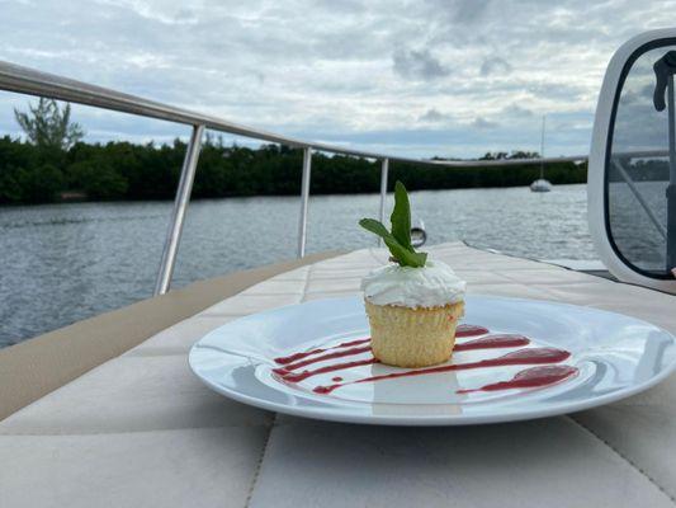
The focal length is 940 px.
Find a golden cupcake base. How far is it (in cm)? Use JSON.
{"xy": [412, 333], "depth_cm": 54.8}
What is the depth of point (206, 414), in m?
0.49
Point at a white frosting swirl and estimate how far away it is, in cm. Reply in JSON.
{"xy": [414, 286], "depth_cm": 57.5}
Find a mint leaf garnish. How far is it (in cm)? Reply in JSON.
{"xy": [398, 231], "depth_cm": 54.8}
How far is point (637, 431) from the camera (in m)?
0.46
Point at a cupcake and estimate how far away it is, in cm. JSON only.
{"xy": [410, 297], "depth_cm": 57.8}
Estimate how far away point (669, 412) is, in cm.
47.8
